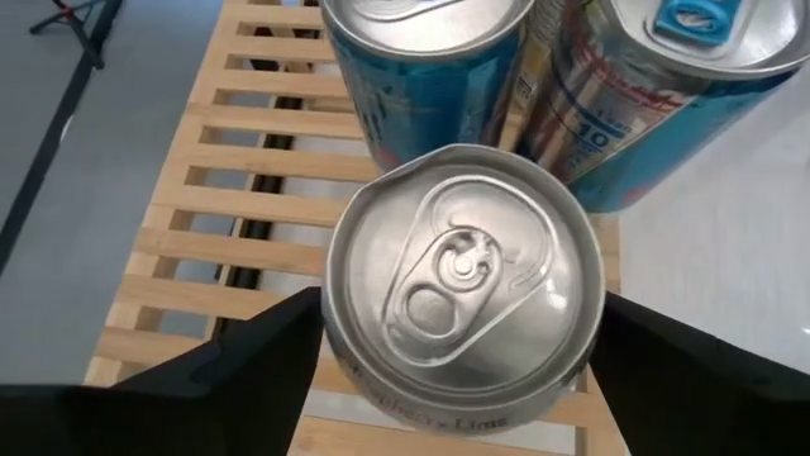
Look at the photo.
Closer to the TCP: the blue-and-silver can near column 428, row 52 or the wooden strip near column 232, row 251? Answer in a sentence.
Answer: The blue-and-silver can sits closer.
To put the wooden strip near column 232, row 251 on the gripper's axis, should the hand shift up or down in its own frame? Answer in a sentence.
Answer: Go down.
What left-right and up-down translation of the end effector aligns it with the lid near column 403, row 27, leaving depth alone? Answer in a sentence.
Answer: Go 1.1 centimeters left and 6.6 centimeters up.
